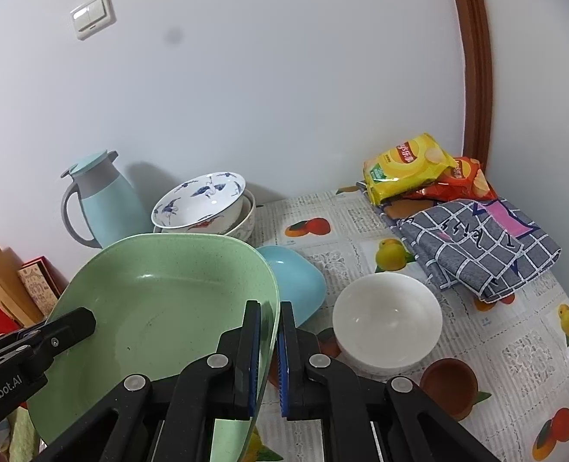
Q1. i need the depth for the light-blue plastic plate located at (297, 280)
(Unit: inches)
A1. Roughly 14.7 in

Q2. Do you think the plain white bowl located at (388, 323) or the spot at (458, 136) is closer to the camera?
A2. The plain white bowl located at (388, 323)

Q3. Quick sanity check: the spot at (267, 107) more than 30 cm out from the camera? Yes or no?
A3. Yes

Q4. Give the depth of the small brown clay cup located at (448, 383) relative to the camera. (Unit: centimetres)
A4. Roughly 21.1 cm

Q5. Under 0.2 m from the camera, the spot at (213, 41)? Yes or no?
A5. No

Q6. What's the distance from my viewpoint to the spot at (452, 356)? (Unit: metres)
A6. Roughly 0.248 m

